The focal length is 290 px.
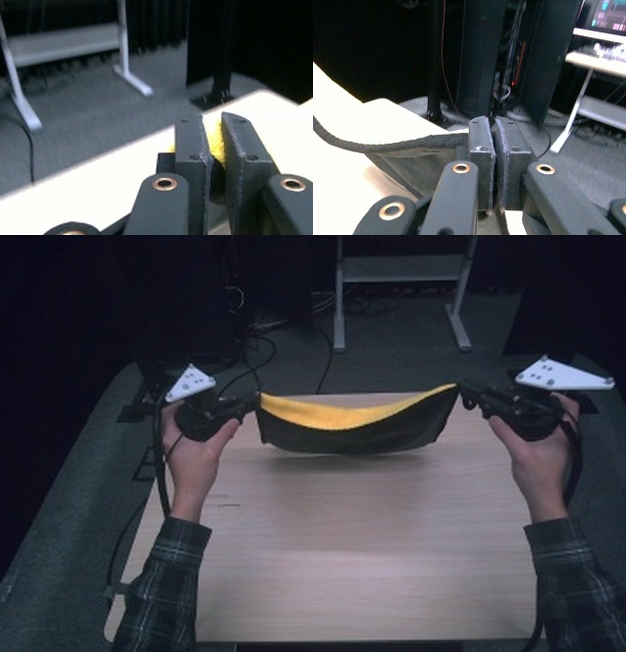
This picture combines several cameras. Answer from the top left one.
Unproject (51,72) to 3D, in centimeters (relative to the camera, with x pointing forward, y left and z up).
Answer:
(236.4, 80.5, 35.2)

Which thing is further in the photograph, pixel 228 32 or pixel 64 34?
pixel 64 34

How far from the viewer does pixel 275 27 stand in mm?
1255

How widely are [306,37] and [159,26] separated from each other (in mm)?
1823

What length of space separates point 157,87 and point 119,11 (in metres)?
0.59

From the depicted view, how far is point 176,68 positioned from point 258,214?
2508mm

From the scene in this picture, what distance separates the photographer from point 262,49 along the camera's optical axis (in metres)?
1.37

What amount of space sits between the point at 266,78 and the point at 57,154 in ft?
3.77

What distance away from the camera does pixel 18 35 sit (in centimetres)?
207.6

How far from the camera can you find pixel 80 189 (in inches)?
17.09

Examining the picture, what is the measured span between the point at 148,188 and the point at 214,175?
3.0 cm

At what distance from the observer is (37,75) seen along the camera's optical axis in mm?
2291

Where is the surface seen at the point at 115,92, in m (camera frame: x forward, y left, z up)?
(2.168, 0.292, 0.181)

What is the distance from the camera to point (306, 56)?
1115 millimetres

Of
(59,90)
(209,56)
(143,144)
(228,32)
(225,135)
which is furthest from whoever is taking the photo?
(59,90)

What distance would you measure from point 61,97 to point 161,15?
3.998 feet

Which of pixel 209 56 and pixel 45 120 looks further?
pixel 45 120

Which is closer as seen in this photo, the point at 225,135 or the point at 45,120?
the point at 225,135

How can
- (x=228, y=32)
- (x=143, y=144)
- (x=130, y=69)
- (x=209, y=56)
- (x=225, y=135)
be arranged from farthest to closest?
1. (x=130, y=69)
2. (x=209, y=56)
3. (x=228, y=32)
4. (x=143, y=144)
5. (x=225, y=135)

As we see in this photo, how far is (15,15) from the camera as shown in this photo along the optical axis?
200.9cm

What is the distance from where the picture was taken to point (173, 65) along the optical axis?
2.57 m

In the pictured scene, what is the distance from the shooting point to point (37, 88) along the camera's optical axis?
2210mm

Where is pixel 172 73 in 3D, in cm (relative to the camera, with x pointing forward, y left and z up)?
(243.5, -13.4, 36.4)
